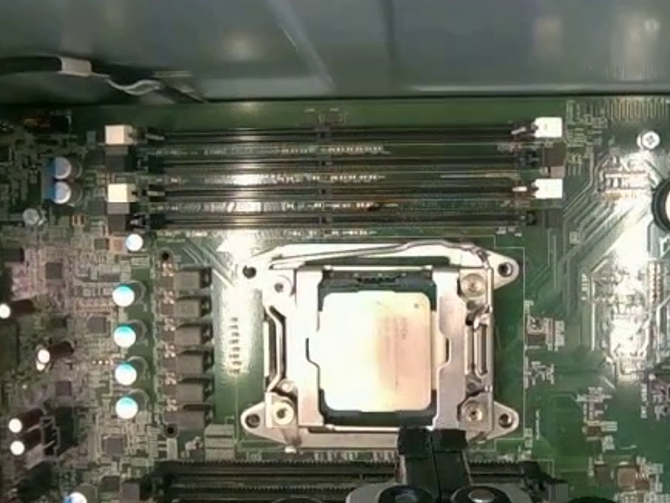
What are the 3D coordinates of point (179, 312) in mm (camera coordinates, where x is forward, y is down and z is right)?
(229, 22, -56)

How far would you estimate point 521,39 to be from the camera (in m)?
0.150

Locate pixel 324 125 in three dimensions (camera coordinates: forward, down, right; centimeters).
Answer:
(22.2, -4.6, -0.3)

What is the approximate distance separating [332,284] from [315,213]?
2.7 centimetres

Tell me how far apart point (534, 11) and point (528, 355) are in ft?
0.438

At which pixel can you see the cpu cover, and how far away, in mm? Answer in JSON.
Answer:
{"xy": [476, 341], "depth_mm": 217}

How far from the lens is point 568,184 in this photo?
0.703 feet

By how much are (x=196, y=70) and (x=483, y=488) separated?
0.483 feet

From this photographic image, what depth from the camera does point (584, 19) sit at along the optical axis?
0.131 metres

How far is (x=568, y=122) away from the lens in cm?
21.3

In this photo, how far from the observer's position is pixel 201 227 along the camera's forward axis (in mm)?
231

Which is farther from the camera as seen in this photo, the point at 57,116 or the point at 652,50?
the point at 57,116

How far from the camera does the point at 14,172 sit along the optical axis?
0.239 metres

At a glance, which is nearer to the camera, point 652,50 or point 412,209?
point 652,50

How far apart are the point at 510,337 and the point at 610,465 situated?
0.200 ft

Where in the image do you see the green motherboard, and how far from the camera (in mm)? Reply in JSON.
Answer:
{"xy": [596, 246], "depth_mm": 215}

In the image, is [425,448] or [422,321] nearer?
[425,448]

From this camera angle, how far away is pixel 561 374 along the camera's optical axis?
0.220 m

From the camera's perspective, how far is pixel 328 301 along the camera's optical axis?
220 millimetres
